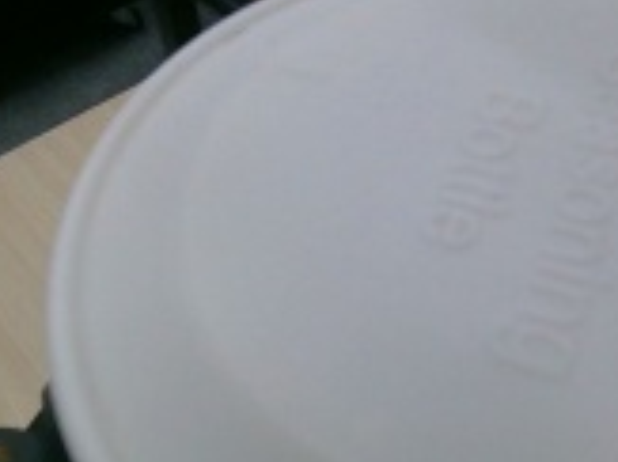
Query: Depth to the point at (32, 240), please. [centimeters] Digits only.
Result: 61.5
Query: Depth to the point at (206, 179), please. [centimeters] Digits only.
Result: 8.3
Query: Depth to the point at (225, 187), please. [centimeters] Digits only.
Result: 8.2
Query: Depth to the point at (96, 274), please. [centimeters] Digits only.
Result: 7.8
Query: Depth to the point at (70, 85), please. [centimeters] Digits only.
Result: 171.8
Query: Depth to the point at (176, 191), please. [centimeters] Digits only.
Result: 8.2
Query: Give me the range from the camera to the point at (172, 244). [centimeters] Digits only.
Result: 7.9
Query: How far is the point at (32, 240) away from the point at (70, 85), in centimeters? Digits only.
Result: 117.7
